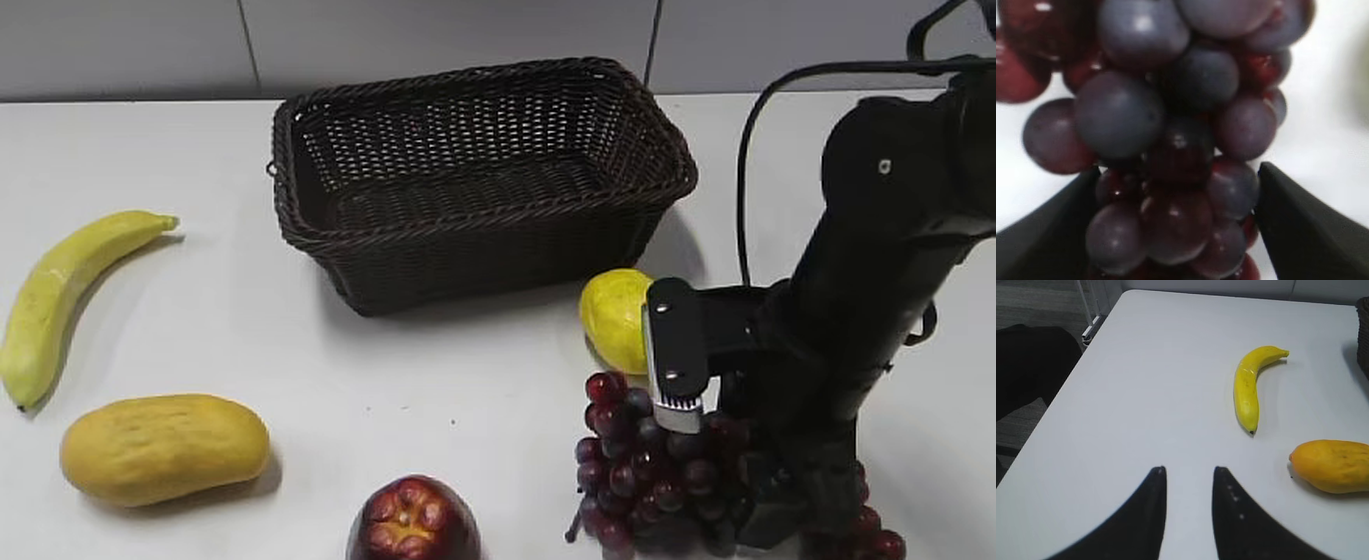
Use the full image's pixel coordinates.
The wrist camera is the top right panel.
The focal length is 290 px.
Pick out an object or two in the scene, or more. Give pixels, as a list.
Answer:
- grape [1171, 111]

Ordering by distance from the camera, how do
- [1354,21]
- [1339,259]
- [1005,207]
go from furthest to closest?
[1005,207]
[1354,21]
[1339,259]

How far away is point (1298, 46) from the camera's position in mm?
124

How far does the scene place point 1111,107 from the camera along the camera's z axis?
5.9 cm

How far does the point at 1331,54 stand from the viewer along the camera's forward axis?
4.86 inches

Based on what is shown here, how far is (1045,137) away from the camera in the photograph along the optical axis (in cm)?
6.7

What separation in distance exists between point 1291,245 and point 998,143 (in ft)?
0.47

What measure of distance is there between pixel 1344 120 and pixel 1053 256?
124 millimetres

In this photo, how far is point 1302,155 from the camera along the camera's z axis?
134mm

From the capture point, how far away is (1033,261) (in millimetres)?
66

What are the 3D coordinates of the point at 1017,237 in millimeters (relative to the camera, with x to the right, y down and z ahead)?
(-41, 27, 72)

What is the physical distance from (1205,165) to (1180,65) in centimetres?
2.7

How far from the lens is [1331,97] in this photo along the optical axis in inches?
5.01

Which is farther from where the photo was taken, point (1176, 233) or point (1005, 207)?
point (1005, 207)

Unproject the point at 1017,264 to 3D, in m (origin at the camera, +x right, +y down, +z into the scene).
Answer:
(-0.035, 0.028, 0.060)

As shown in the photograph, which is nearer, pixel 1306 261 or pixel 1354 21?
pixel 1306 261

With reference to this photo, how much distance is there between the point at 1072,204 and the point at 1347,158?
4.64 inches

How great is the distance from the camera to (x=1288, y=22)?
0.07 m
